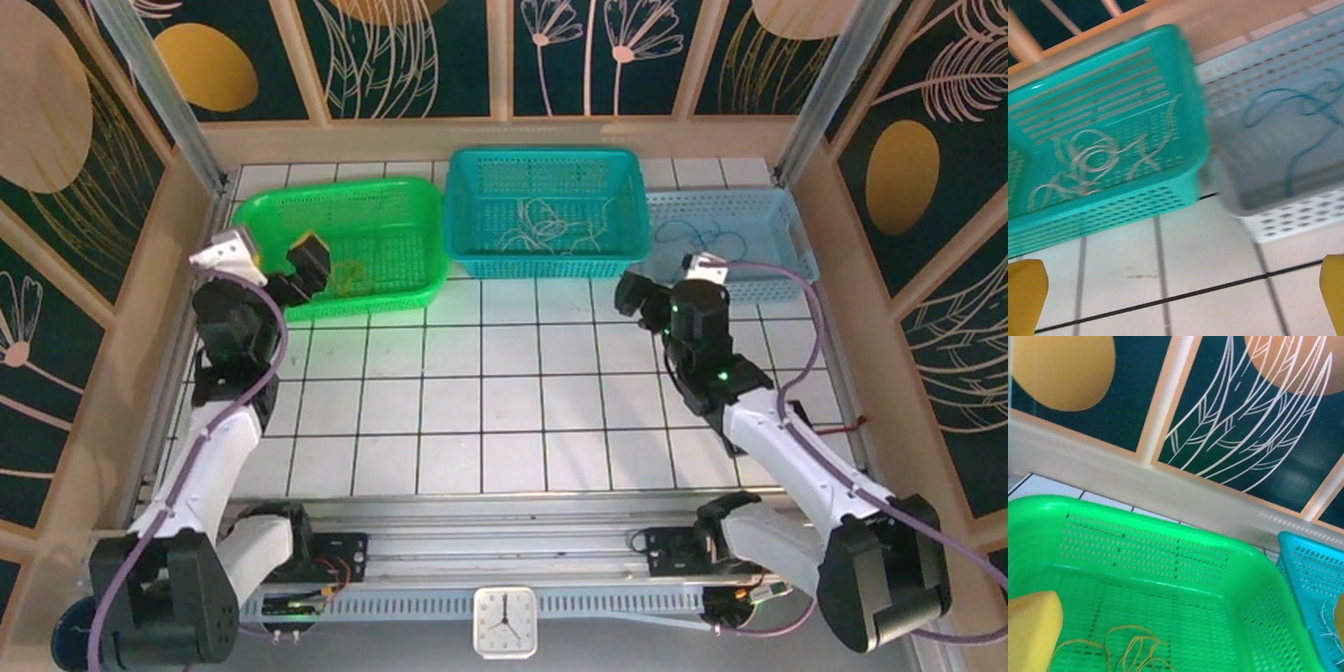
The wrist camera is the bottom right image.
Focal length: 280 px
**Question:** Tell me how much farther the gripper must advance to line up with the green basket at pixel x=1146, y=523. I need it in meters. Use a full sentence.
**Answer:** Depth-wise, along the approach, the green basket at pixel x=1146, y=523 lies in front of the fingers by 0.258 meters.

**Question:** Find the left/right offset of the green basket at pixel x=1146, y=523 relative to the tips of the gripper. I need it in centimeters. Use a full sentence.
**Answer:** The left/right gap between the gripper fingers and the green basket at pixel x=1146, y=523 measures 6.6 centimeters left.

